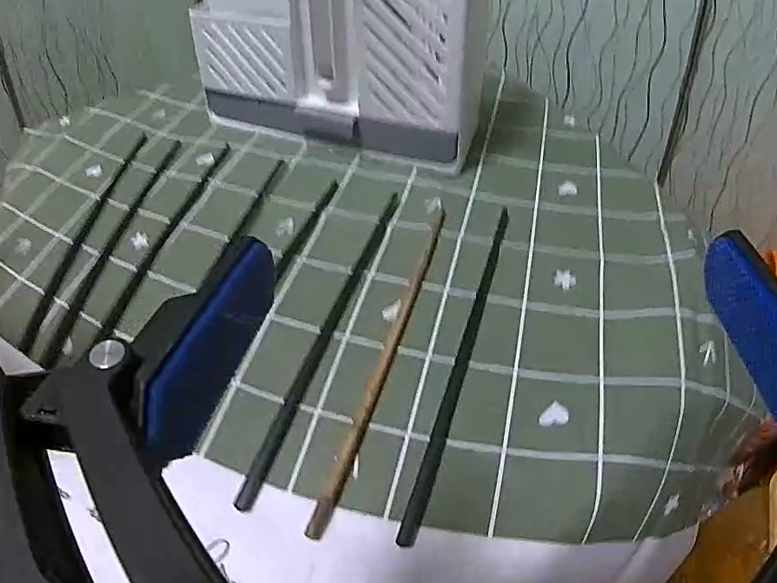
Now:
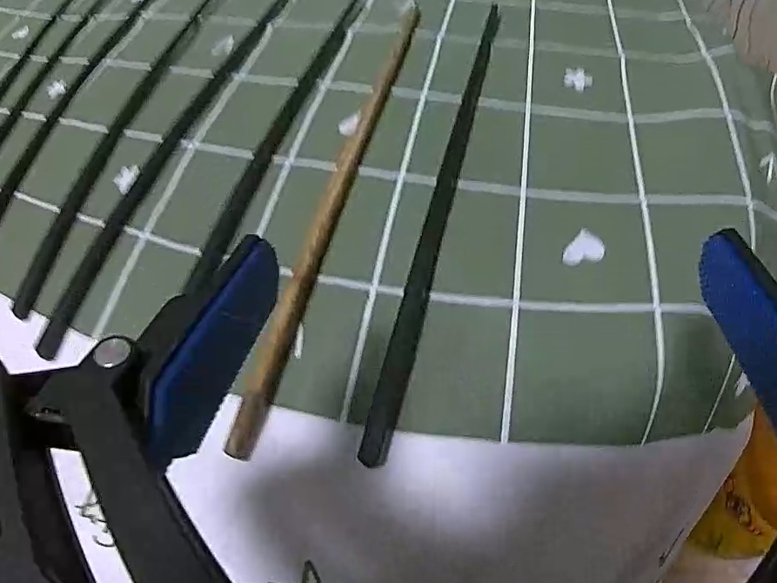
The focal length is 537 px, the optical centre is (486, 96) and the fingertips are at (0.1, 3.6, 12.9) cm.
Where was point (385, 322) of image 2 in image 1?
[415, 457]
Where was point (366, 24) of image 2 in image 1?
[402, 220]
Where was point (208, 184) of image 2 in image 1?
[283, 349]
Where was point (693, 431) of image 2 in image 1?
[626, 538]
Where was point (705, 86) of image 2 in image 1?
[664, 287]
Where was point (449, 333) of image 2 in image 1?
[458, 466]
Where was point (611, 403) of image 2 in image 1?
[563, 517]
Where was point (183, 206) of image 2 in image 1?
[264, 365]
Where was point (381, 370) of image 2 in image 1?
[413, 487]
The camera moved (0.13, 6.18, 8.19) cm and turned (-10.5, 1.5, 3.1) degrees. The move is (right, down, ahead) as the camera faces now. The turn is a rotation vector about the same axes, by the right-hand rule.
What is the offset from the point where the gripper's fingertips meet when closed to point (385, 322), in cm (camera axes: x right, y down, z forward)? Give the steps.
Same point in image 1: (415, 457)
Lens distortion: too large to triangulate
Depth ≈ 16.3 cm
Right of the camera ≈ -3.3 cm
Down from the camera ≈ 7.4 cm
From the fingertips = (right, down, depth) - fingertips = (-3.3, 7.4, 16.3) - (0.1, 3.6, 12.9) = (-3.4, 3.8, 3.4) cm
Between the fingers? no
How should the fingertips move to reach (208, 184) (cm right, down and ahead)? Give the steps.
Same point in image 1: (283, 349)
Lens distortion: significant, but it mostly cancels in the depth
With the camera's turn undone = (283, 349) rotated by (10.5, -1.5, -3.1) degrees = (292, 249)
Disparity in x = 292 - 208 = 84 px
Pixels from centre = 292 - 486 = -194 px
Depth = (focal length * move right - pixels from centre * move ahead) / disparity = (537 * 0.13 - (-194) * 8.19) / 84 = (69.81 - (-1588.86)) / 84 = 1658.67 / 84 = 19.7 cm
Right of the camera ≈ -11.4 cm
Down from the camera ≈ 3.6 cm
From the fingertips = (right, down, depth) - fingertips = (-11.4, 3.6, 19.7) - (0.1, 3.6, 12.9) = (-11.5, 0.0, 6.8) cm
Between the fingers? no
